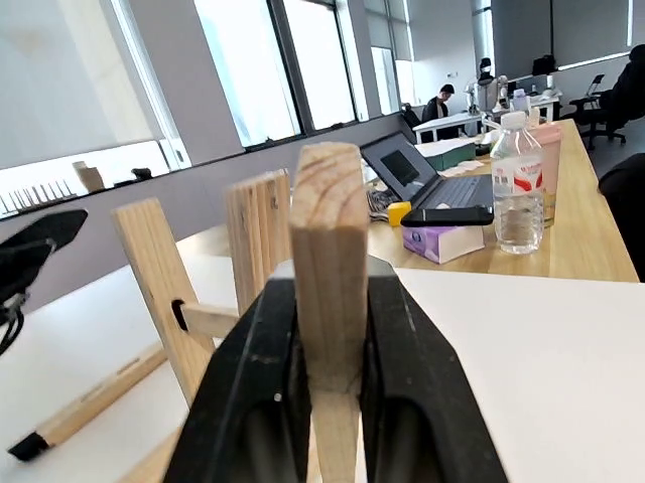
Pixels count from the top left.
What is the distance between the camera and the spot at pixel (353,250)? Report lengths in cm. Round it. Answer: 6 cm
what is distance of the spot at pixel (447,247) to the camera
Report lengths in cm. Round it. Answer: 51 cm
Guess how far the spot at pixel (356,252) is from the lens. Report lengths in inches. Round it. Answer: 2 in
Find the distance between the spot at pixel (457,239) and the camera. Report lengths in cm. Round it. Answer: 51 cm
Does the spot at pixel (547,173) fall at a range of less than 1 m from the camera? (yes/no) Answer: yes
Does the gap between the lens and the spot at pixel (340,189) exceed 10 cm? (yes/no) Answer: no
